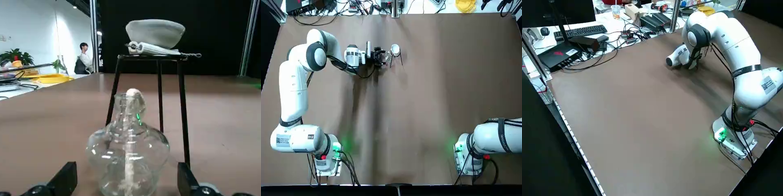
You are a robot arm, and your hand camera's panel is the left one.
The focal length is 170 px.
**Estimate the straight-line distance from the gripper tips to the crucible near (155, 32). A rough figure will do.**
5 inches

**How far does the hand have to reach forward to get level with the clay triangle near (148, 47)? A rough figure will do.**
1 inch

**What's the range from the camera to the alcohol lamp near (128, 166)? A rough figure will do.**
5 inches

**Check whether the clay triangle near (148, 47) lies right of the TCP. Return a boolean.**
true

